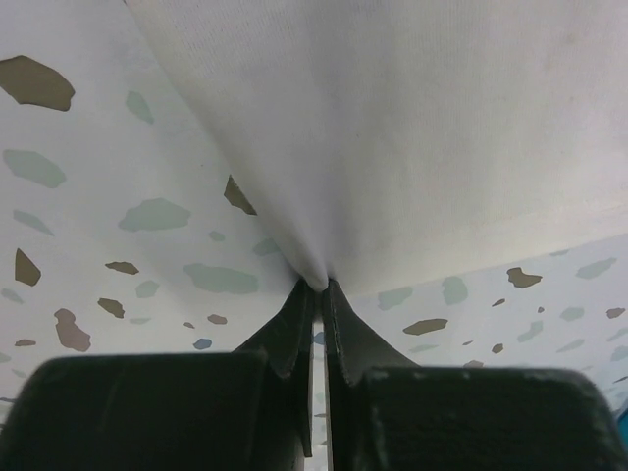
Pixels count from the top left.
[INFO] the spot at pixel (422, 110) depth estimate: 0.105 metres
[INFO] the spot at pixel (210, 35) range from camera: 0.086 metres
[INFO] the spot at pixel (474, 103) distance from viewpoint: 0.105 metres
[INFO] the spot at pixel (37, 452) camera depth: 0.029 metres
